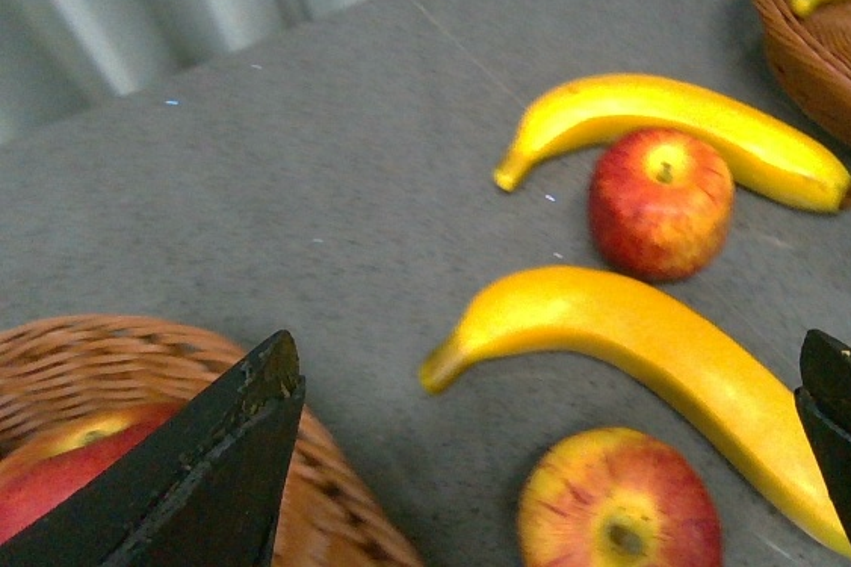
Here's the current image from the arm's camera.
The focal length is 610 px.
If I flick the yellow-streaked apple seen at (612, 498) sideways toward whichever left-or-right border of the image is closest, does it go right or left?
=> right
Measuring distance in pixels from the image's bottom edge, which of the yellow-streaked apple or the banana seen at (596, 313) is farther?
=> the banana
